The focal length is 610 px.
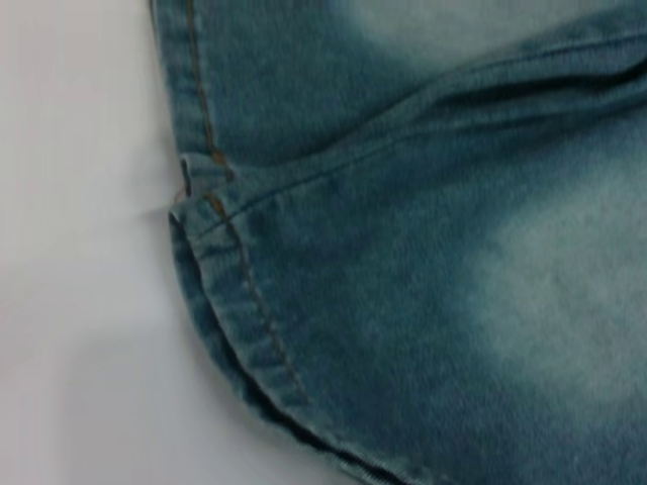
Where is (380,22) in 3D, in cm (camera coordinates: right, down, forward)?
(2.8, -9.9, 27.6)

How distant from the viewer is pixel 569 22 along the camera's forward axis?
0.282 m

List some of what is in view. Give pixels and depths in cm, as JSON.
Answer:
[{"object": "white table", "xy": [71, 254], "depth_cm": 22.9}]

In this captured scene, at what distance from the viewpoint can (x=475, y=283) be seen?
0.244m

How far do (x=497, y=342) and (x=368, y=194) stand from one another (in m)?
0.076

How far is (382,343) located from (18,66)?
18.2cm

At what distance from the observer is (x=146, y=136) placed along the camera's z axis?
0.246 meters

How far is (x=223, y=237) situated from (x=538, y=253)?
0.127m

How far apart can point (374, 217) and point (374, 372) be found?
0.196 feet

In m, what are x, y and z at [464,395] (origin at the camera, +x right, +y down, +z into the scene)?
(0.055, 0.056, 0.229)

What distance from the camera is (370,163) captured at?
238 millimetres

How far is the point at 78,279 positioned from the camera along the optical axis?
0.227 meters

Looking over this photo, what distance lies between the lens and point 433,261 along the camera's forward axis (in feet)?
0.800

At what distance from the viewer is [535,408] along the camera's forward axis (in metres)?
0.231

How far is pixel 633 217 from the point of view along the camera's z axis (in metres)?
0.259
